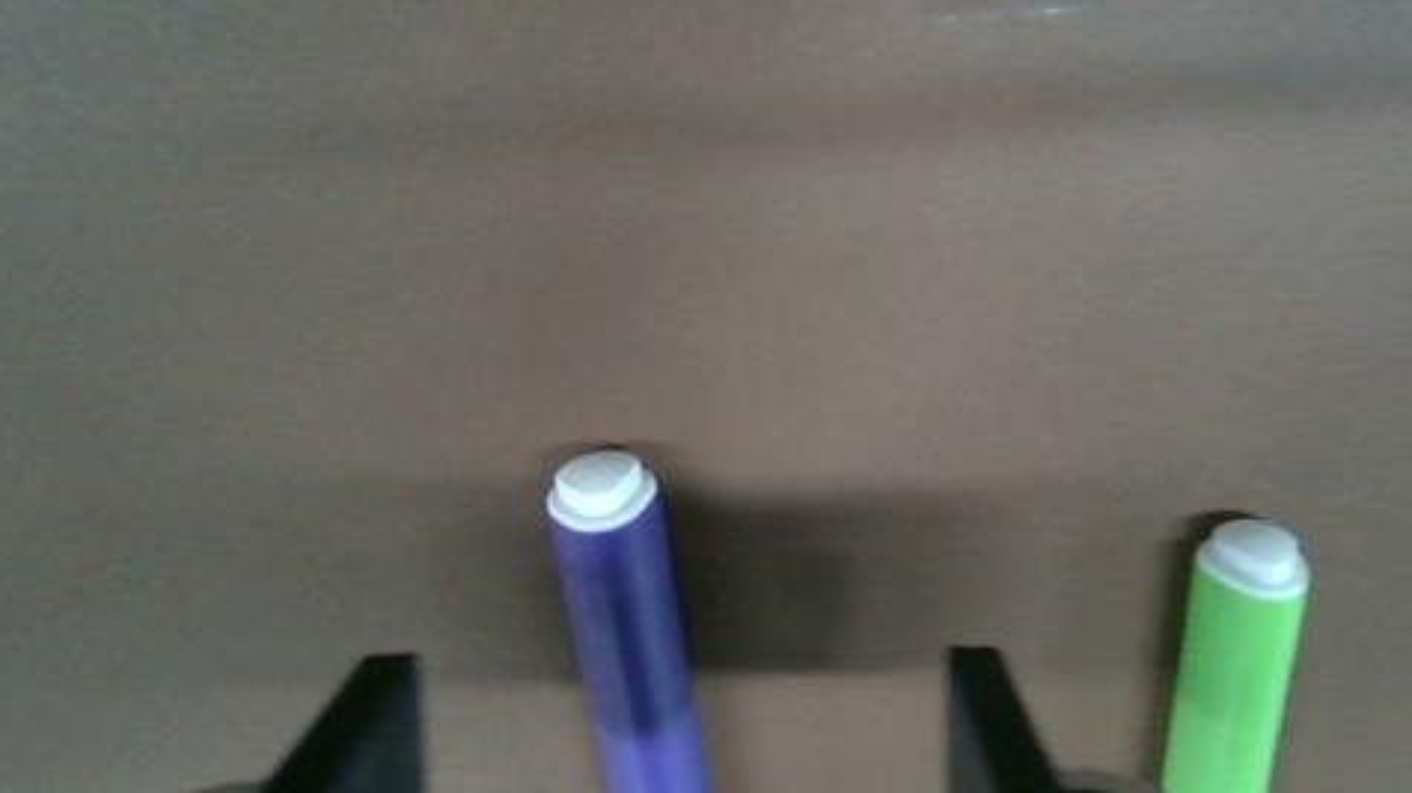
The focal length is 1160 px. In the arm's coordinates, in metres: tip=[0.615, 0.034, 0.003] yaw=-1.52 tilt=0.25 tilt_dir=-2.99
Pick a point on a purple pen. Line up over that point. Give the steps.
Purple pen: pixel (607, 512)
Going straight down, the gripper lands at: (686, 677)
Error right in the picture ≈ -0.010 m
Error up in the picture ≈ 0.029 m
Picture right, in the arm's axes = (cos(yaw), sin(yaw)) = (cos(-1.52), sin(-1.52)) = (0.051, -0.999)
Picture up, in the arm's axes = (-sin(yaw), cos(yaw)) = (0.999, 0.051)
Move = error right × picture right + error up × picture up = -0.010 × (0.051, -0.999) + 0.029 × (0.999, 0.051) = (0.028, 0.011) m
Target = tip + move = (0.615, 0.034) + (0.028, 0.011) = (0.643, 0.045) m
Distance to move = √(0.028² + 0.011²) = 0.030 m
Lined up already (within 0.02 m)? 0.030 ≥ 0.02, so no
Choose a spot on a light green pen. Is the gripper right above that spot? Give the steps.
Light green pen: pixel (1247, 571)
Going straight down, the gripper lands at: (686, 677)
Error right in the picture ≈ 0.082 m
Error up in the picture ≈ 0.014 m
Picture right, in the arm's axes = (cos(yaw), sin(yaw)) = (cos(-1.52), sin(-1.52)) = (0.051, -0.999)
Picture up, in the arm's axes = (-sin(yaw), cos(yaw)) = (0.999, 0.051)
Move = error right × picture right + error up × picture up = 0.082 × (0.051, -0.999) + 0.014 × (0.999, 0.051) = (0.018, -0.081) m
Target = tip + move = (0.615, 0.034) + (0.018, -0.081) = (0.633, -0.047) m
Distance to move = √(0.018² + (-0.081)²) = 0.083 m
Lined up (within 0.02 m)? 0.083 ≥ 0.02, so no
